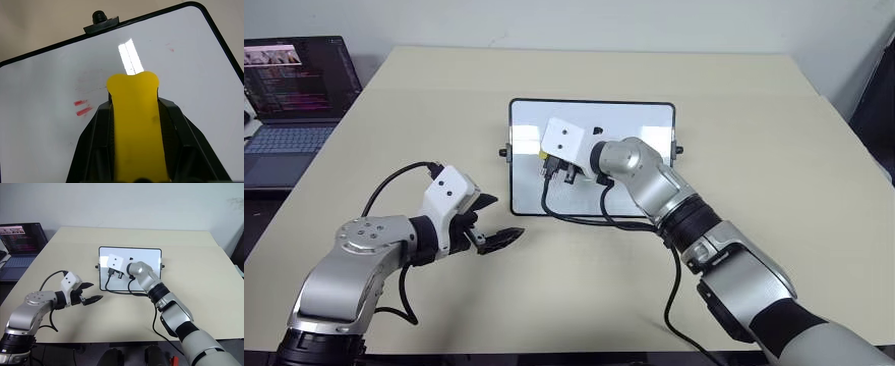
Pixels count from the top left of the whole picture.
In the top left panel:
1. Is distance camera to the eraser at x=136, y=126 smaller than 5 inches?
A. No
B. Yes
B.
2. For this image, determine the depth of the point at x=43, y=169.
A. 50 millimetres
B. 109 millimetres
B.
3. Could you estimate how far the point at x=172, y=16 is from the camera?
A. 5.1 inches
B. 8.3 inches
A.
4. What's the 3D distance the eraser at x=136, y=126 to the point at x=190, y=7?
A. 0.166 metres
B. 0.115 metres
B.
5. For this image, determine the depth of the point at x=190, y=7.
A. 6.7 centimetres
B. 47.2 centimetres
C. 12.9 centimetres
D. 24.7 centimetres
C.
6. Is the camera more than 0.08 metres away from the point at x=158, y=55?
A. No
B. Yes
B.
